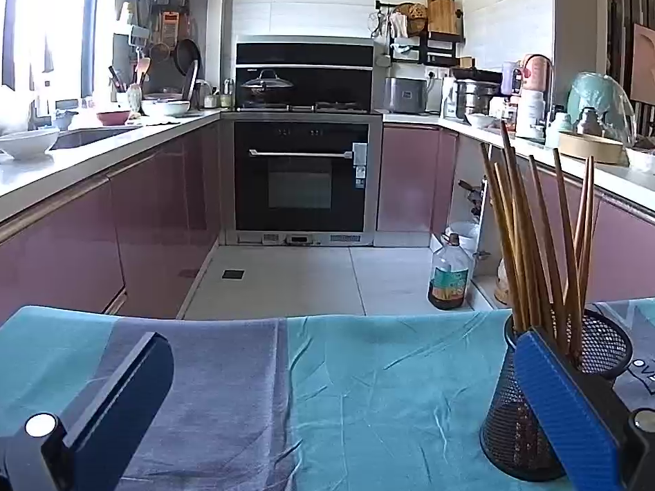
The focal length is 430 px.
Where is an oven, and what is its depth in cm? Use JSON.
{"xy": [303, 186], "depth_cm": 233.5}
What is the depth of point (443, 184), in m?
2.319
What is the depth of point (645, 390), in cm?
28.5
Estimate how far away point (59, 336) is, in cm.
32.3
